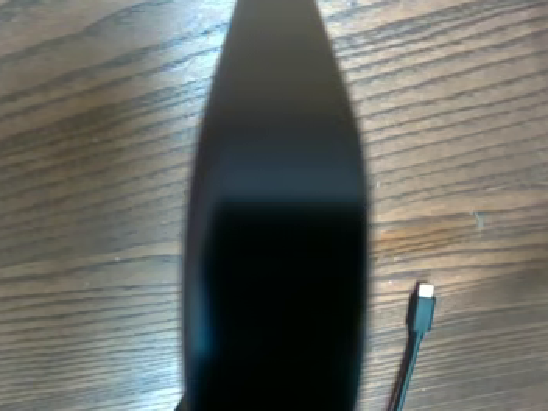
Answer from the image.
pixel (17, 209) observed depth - 22.5 centimetres
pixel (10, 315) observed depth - 23.7 centimetres
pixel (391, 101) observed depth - 25.4 centimetres
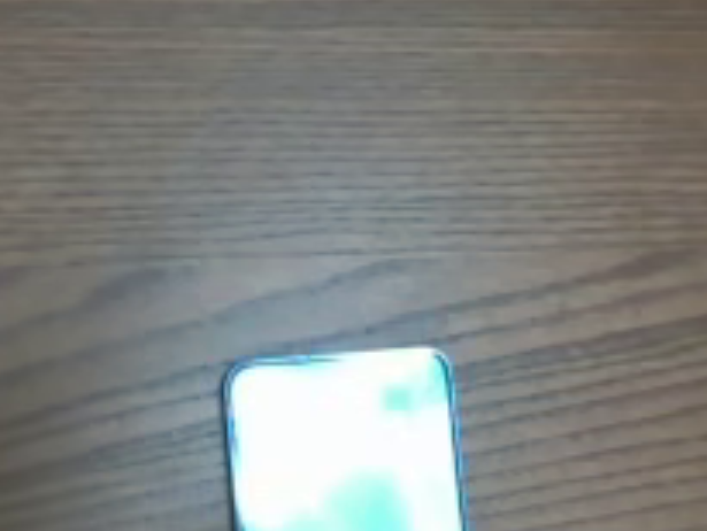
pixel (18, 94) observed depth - 37.2 centimetres
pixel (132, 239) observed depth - 37.0 centimetres
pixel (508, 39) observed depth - 41.2 centimetres
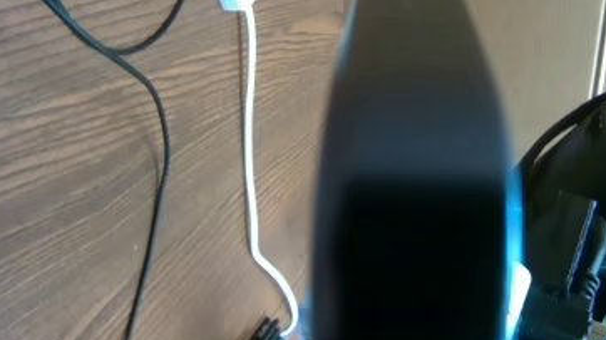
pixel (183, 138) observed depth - 54.4 centimetres
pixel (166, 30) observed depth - 50.7 centimetres
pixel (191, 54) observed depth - 54.6 centimetres
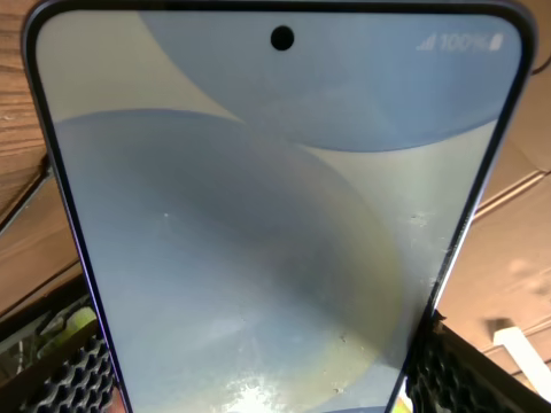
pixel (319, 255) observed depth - 7.6 centimetres
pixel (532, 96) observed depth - 79.5 centimetres
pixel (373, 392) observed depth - 9.8 centimetres
